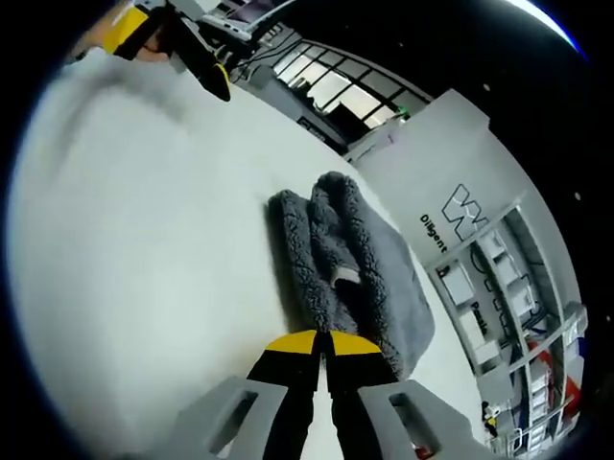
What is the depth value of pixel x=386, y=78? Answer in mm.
2886mm
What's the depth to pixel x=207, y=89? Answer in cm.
14.3cm
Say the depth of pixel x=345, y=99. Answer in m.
3.396m
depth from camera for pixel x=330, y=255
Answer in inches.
5.6in
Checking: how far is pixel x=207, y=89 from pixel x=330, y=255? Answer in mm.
207mm
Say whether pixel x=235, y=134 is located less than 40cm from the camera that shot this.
yes
